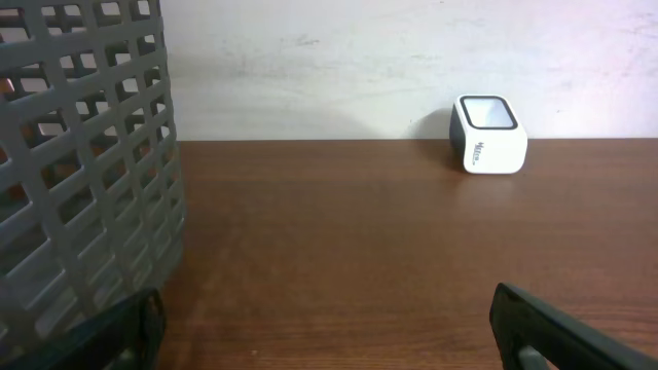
(1) Work out how far pixel x=515, y=188 is from the camera's viewpoint.
a: 26.8 centimeters
b: 47.1 centimeters
Solution: b
(2) What is the range offset of pixel x=88, y=139 behind pixel x=87, y=335?
a: 12.4 centimeters
b: 6.6 centimeters
c: 23.0 centimeters
Solution: a
(3) How far does pixel x=595, y=87 lie from the point of view of this shot?
a: 112.0 centimeters
b: 57.5 centimeters
Solution: b
(4) Let me check the distance from pixel x=515, y=188 to pixel x=69, y=153.
a: 13.3 centimeters
b: 96.7 centimeters
c: 25.7 centimeters
d: 49.9 centimeters
Solution: d
(5) Judge whether pixel x=429, y=72 lies more than 100 centimeters away from the camera.
a: No
b: Yes
Solution: a
